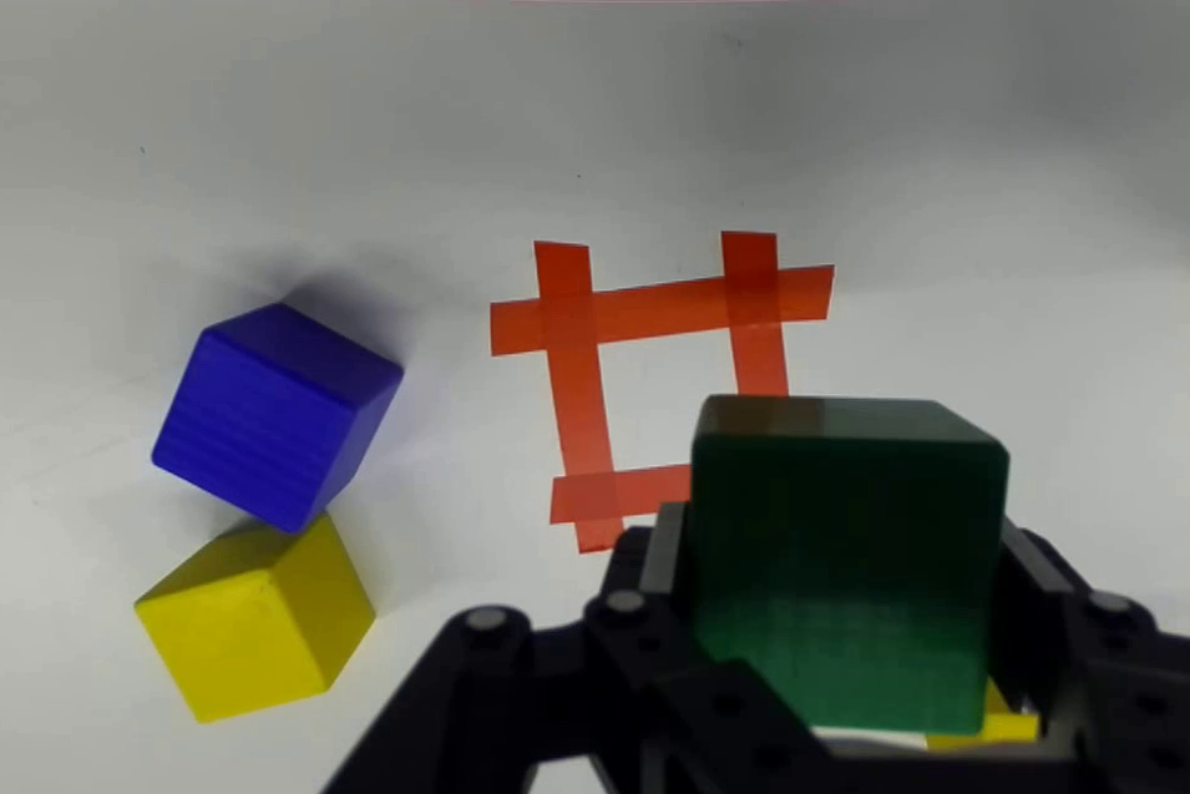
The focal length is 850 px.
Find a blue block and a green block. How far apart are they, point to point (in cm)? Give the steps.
Blue block: pixel (269, 418), depth ≈ 25.8 cm
Green block: pixel (855, 585), depth ≈ 14.3 cm
Gap across the image ≈ 15.4 cm
Depth gap = 25.8 − 14.3 = 11.5 cm
Total distance = √(gap across the image² + depth gap²) = √(15.4² + 11.5²) = 19.2 cm
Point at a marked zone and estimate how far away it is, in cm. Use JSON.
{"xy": [661, 308], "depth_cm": 29.6}
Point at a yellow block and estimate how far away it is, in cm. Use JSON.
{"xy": [246, 631], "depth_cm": 28.2}
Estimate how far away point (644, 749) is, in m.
0.10
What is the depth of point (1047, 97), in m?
0.27
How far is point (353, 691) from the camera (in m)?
0.35
